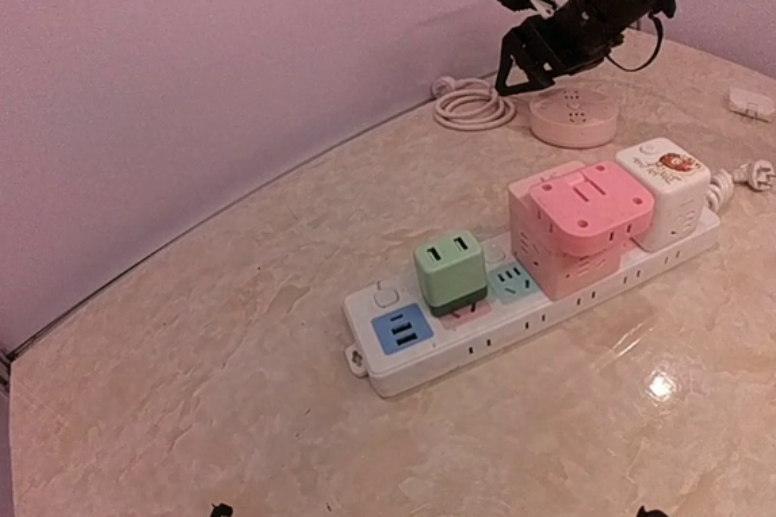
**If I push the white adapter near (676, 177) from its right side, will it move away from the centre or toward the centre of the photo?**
toward the centre

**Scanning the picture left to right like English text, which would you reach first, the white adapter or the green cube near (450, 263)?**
the green cube

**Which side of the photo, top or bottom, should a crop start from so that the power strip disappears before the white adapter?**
bottom

